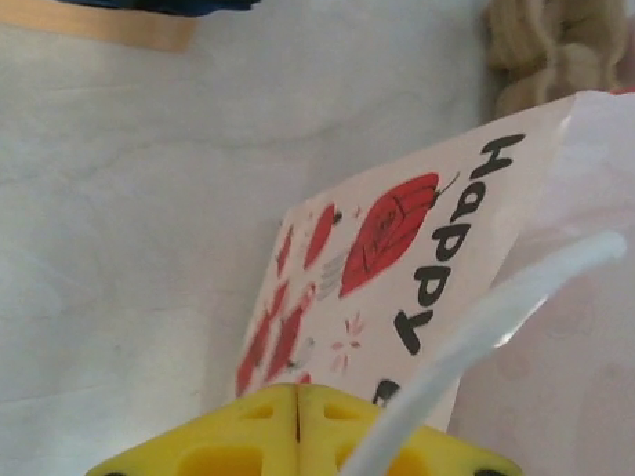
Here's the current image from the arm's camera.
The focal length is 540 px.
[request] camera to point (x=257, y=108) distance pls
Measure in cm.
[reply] 40.9 cm or so.
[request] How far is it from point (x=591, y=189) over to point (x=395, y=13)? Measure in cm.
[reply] 37.9 cm or so.
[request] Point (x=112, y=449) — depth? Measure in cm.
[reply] Its depth is about 35.0 cm.
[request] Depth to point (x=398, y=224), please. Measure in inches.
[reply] It's 7.1 in away.
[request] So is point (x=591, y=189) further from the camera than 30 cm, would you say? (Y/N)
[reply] N
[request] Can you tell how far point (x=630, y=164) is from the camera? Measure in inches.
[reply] About 5.6 in from the camera.
